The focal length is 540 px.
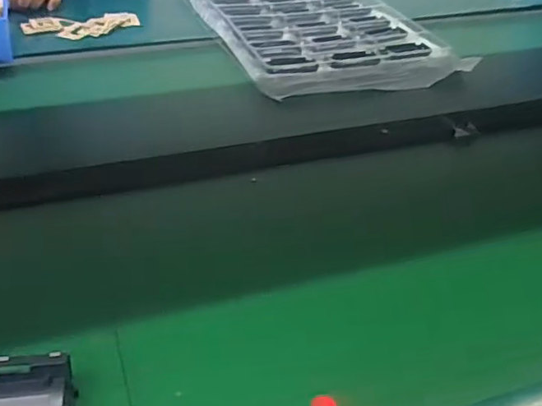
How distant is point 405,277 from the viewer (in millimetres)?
536

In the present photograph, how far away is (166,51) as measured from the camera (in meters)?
0.81

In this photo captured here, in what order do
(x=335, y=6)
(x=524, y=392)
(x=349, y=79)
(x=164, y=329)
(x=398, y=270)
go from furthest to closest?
1. (x=335, y=6)
2. (x=349, y=79)
3. (x=398, y=270)
4. (x=164, y=329)
5. (x=524, y=392)

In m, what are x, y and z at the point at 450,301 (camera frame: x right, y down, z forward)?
(0.159, 0.088, 0.497)

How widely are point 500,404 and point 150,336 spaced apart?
0.24m

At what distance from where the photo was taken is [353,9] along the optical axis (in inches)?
36.16

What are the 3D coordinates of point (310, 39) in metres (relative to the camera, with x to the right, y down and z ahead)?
(0.057, -0.241, 0.794)

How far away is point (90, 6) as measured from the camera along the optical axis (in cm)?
102.3

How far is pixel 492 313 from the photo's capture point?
0.47 metres

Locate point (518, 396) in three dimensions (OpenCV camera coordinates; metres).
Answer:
(0.160, 0.126, 0.367)

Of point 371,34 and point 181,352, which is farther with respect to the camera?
point 371,34

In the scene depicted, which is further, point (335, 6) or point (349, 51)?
point (335, 6)

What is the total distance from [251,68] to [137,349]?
0.47 meters

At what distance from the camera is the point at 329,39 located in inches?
31.79

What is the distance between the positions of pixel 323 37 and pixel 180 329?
539mm

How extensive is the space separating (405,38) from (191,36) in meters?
0.33

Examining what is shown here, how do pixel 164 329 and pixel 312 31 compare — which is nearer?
pixel 164 329

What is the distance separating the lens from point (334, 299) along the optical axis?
0.50 m

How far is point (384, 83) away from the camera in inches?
28.75

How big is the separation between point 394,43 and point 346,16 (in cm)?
11.9

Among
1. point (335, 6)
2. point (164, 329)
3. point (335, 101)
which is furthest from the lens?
point (335, 6)

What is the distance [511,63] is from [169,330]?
1350mm

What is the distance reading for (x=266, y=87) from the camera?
2.323ft
